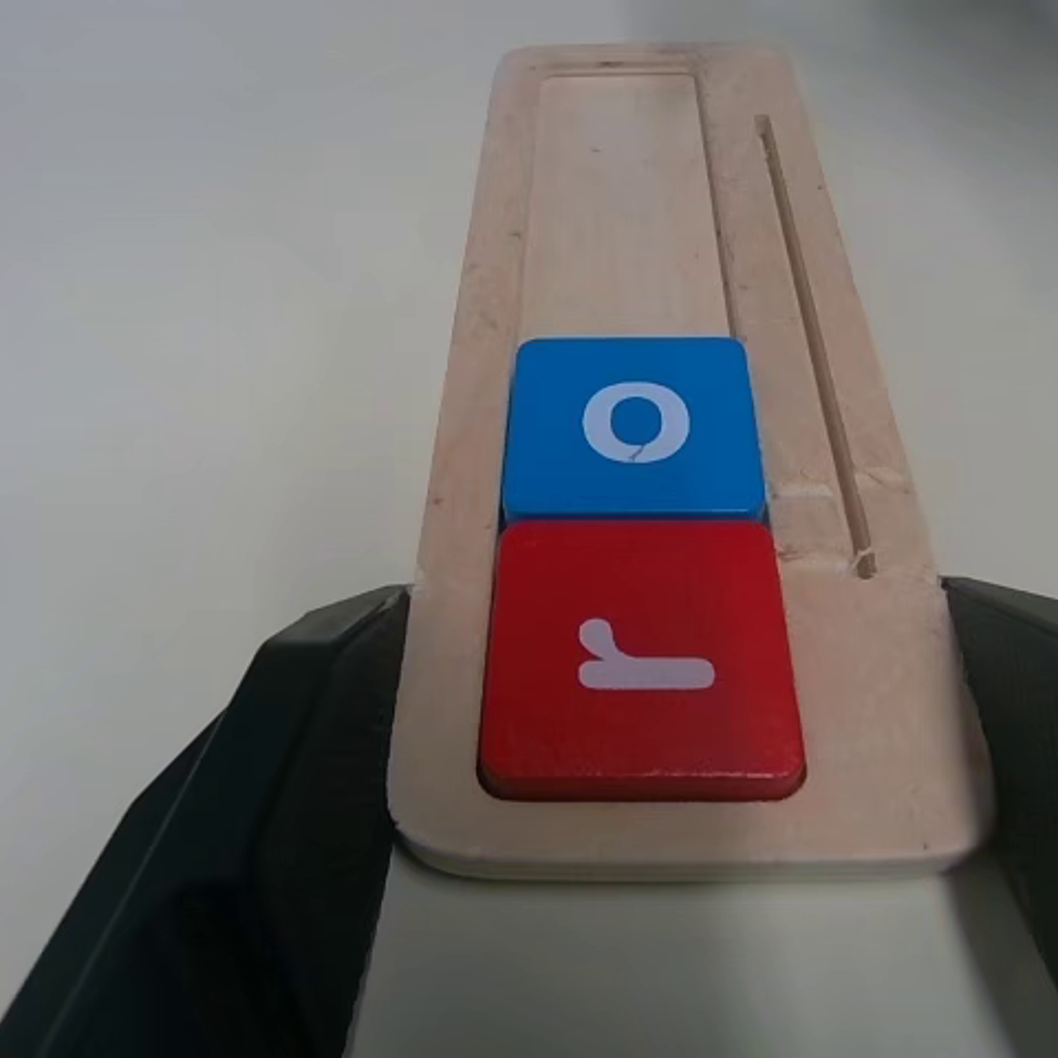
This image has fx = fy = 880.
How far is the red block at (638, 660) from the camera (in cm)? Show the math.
True size ≈ 3.1 cm
Edge pixels: (488, 660), (790, 660)
Size in pixels = 790 - 488 = 302 px
Depth = focal length × true size / size in pixels = 880 × 3.1 / 302 = 9.0 cm
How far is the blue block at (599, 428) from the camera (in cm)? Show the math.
True size ≈ 3.1 cm
Edge pixels: (508, 428), (757, 428)
Size in pixels = 757 - 508 = 249 px
Depth = focal length × true size / size in pixels = 880 × 3.1 / 249 = 11.0 cm
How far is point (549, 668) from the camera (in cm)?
9.0
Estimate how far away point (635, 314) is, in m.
0.131
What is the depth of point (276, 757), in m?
0.068
